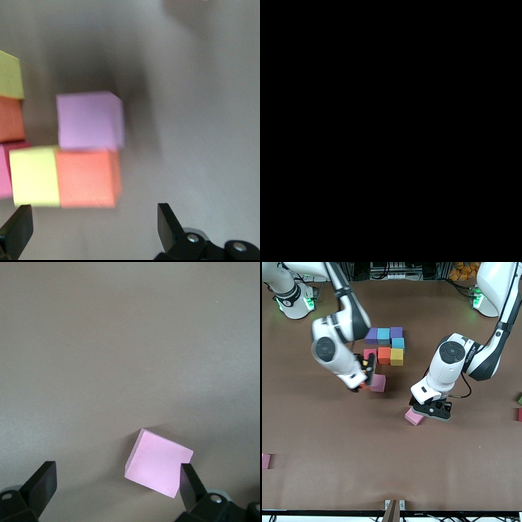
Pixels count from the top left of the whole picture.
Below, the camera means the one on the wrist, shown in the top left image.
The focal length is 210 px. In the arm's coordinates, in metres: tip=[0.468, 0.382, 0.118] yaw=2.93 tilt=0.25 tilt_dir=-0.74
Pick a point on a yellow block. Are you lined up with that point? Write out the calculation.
Yellow block: pixel (35, 176)
Going straight down, the gripper lands at: (111, 186)
Error right in the image ≈ -0.088 m
Error up in the image ≈ 0.008 m
Image right, in the arm's axes = (cos(yaw), sin(yaw)) = (cos(2.93), sin(2.93)) = (-0.978, 0.210)
Image up, in the arm's axes = (-sin(yaw), cos(yaw)) = (-0.210, -0.978)
Move = error right × image right + error up × image up = -0.088 × (-0.978, 0.210) + 0.008 × (-0.210, -0.978) = (0.084, -0.026) m
Goal = tip + move = (0.468, 0.382) + (0.084, -0.026) = (0.552, 0.356) m
Distance to move = √(0.084² + (-0.026)²) = 0.088 m
Lined up (within 0.02 m)? 0.088 ≥ 0.02, so no
